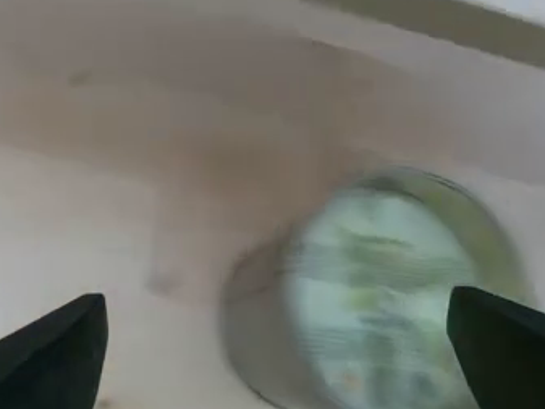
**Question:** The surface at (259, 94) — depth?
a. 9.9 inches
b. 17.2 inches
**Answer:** a

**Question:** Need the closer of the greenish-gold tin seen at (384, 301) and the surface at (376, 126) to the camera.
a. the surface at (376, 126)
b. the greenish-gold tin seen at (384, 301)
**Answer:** b

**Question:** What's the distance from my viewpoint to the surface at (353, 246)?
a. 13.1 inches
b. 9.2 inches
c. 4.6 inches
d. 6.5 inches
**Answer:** d

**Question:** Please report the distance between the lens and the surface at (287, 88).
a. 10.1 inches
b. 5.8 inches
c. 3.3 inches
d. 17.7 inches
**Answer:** a

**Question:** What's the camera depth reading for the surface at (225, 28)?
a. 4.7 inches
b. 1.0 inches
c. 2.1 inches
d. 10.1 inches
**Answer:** d

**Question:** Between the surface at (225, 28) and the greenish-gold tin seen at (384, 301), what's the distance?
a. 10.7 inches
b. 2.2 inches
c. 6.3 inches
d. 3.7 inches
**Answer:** c

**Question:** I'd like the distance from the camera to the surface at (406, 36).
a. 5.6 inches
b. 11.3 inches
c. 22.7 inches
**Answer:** b

